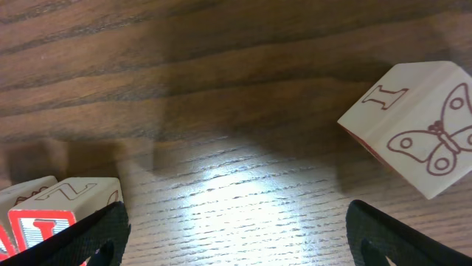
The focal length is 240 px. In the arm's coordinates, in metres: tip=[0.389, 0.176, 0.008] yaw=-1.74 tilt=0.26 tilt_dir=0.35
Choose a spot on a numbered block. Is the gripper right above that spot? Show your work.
Numbered block: at (56, 207)
Spot straight below the gripper: (238, 198)
Gap right in the picture ≈ -0.069 m
Gap up in the picture ≈ 0.004 m
Picture right, in the arm's axes = (cos(yaw), sin(yaw)) = (cos(-1.74), sin(-1.74)) = (-0.168, -0.986)
Picture up, in the arm's axes = (-sin(yaw), cos(yaw)) = (0.986, -0.168)
Move = gap right × picture right + gap up × picture up = -0.069 × (-0.168, -0.986) + 0.004 × (0.986, -0.168) = (0.016, 0.067) m
Goal = tip + move = (0.389, 0.176) + (0.016, 0.067) = (0.405, 0.243) m
Distance to move = √(0.016² + 0.067²) = 0.069 m
Lined up (within 0.02 m)? 0.069 ≥ 0.02, so no
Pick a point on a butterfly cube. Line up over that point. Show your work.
Butterfly cube: at (408, 119)
Spot straight below the gripper: (238, 198)
Gap right in the picture ≈ 0.051 m
Gap up in the picture ≈ 0.043 m
Picture right, in the arm's axes = (cos(yaw), sin(yaw)) = (cos(-1.74), sin(-1.74)) = (-0.168, -0.986)
Picture up, in the arm's axes = (-sin(yaw), cos(yaw)) = (0.986, -0.168)
Move = gap right × picture right + gap up × picture up = 0.051 × (-0.168, -0.986) + 0.043 × (0.986, -0.168) = (0.034, -0.058) m
Goal = tip + move = (0.389, 0.176) + (0.034, -0.058) = (0.423, 0.118) m
Distance to move = √(0.034² + (-0.058)²) = 0.067 m
Lined up already (within 0.02 m)? 0.067 ≥ 0.02, so no
